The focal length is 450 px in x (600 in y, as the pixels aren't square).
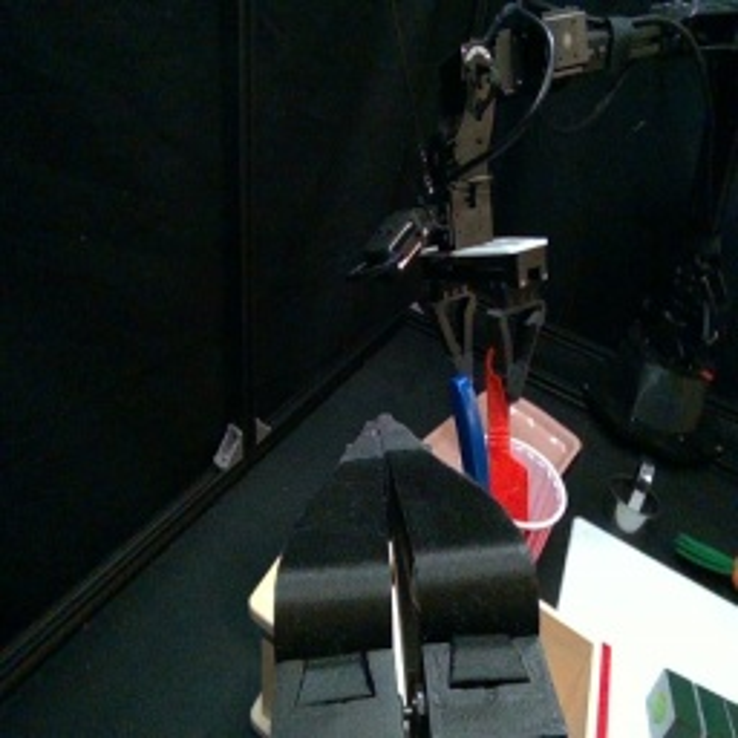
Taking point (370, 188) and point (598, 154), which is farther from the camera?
point (598, 154)

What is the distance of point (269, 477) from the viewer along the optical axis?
481mm

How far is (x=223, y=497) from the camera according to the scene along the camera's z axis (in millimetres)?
454

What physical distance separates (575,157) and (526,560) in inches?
32.39

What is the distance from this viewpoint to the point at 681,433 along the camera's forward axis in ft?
1.961

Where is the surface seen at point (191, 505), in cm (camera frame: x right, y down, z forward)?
(-17.2, 9.3, 42.7)

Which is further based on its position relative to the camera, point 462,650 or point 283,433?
point 283,433

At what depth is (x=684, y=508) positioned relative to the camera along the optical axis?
53.2 centimetres

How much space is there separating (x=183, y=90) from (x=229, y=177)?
6.6 cm

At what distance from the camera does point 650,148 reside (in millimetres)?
708

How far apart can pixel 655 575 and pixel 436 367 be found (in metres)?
0.337

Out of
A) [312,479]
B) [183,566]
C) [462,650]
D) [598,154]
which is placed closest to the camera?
[462,650]

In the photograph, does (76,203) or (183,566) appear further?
(183,566)

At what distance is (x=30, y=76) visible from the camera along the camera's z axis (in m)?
0.258

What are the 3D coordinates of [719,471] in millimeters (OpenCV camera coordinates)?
(473, 96, 595)

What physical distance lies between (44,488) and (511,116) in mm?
780

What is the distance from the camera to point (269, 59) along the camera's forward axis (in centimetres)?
40.4

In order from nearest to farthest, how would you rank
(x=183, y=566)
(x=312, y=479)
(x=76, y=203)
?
(x=76, y=203) < (x=183, y=566) < (x=312, y=479)

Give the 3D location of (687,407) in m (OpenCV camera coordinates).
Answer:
(0.422, 0.031, 0.584)

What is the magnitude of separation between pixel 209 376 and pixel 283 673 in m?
0.391

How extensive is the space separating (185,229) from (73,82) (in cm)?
11.0

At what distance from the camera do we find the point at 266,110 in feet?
1.366

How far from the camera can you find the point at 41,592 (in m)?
0.337
